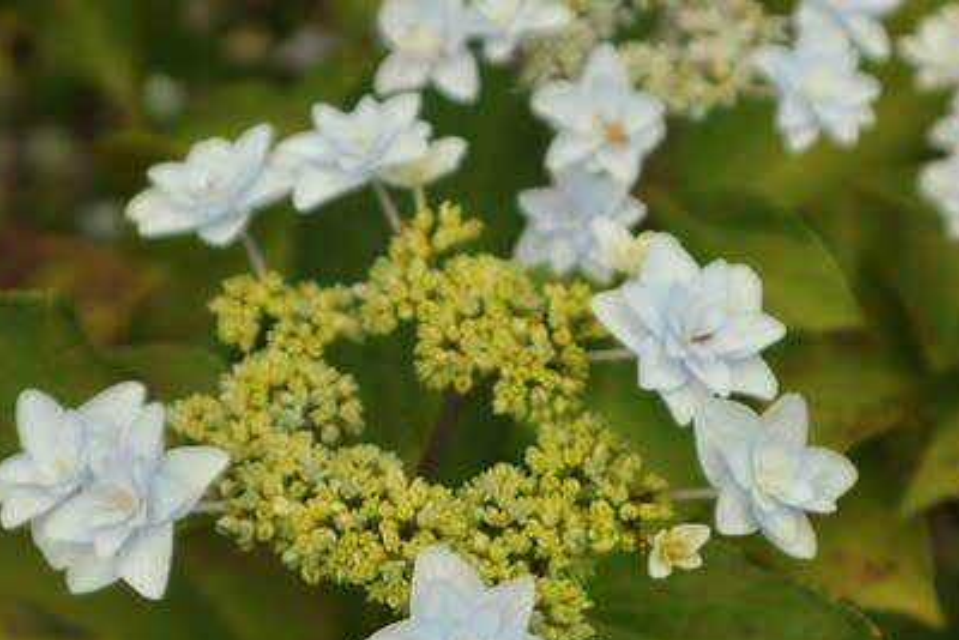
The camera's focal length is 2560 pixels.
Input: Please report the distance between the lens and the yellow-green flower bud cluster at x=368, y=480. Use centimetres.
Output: That's 45.6cm.
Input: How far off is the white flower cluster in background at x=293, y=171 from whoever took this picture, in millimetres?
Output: It's 503mm away.
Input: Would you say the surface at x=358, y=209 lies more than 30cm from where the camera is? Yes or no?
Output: yes
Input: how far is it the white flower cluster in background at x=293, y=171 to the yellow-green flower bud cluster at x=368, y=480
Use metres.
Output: Straight line: 0.079m.
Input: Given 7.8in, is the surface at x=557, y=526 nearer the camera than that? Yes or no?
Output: no
